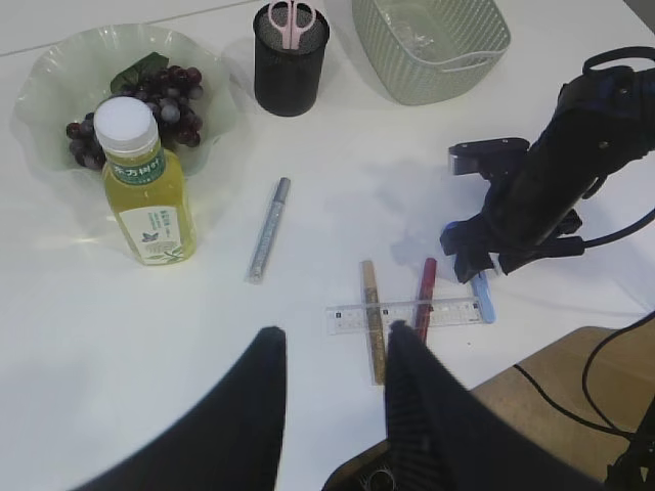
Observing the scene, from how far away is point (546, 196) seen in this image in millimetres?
404

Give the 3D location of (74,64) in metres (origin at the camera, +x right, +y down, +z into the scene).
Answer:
(-0.278, -0.180, 0.556)

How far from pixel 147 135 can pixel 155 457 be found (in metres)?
0.316

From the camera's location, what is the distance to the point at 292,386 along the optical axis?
1.593 feet

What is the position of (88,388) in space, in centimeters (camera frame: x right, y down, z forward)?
(-21.6, 14.4, 45.8)

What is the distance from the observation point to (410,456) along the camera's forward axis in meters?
0.093

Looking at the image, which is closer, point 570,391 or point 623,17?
point 623,17

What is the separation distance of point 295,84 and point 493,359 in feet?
1.214

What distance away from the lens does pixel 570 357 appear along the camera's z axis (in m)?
1.320

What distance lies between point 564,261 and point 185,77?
47.7 centimetres

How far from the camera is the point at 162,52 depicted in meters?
0.584

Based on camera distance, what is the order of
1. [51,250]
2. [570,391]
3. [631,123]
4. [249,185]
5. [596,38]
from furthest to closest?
[570,391] > [596,38] > [249,185] > [51,250] > [631,123]

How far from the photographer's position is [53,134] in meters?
0.514

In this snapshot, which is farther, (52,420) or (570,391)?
(570,391)

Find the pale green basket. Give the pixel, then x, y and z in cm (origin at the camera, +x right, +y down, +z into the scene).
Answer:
(429, 47), at (13.5, -24.3, 67.7)

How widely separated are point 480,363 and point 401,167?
244mm

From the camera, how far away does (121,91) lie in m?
0.549

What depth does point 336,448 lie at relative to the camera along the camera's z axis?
0.469m
